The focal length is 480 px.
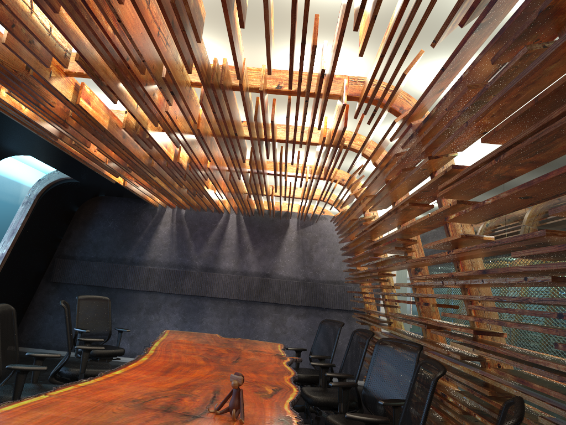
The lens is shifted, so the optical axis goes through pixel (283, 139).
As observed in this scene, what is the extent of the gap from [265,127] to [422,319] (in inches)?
82.4

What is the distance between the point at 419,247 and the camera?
4.88 meters

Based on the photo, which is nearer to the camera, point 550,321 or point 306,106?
point 306,106

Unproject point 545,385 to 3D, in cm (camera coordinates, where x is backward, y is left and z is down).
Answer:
(-230, -125, 117)

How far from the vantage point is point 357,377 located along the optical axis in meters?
4.89

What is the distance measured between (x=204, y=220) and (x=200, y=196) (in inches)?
70.2

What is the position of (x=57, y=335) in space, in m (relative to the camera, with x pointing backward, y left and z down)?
(-9.23, 4.29, 3.72)

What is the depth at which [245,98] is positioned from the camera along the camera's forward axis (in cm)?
369

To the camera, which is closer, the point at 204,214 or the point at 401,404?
the point at 401,404

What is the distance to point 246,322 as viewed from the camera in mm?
9311

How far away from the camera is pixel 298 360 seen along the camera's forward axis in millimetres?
5565

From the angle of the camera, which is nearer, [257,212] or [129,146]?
[129,146]

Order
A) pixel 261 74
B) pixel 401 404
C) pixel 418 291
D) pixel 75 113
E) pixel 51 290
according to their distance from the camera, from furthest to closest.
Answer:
pixel 51 290
pixel 418 291
pixel 75 113
pixel 401 404
pixel 261 74

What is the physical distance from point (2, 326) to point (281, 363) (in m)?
2.68

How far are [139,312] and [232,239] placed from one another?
2255 millimetres

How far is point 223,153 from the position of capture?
17.2 feet

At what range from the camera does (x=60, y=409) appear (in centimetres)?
270

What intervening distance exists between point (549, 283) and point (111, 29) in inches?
103

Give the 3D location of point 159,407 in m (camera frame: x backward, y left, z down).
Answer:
(-2.95, 0.75, 1.62)

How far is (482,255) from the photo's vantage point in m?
3.02

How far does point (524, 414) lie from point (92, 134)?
175 inches

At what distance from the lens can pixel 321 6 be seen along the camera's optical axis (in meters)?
3.56

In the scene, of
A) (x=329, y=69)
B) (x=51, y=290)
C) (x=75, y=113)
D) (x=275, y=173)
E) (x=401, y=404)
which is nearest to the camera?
(x=329, y=69)
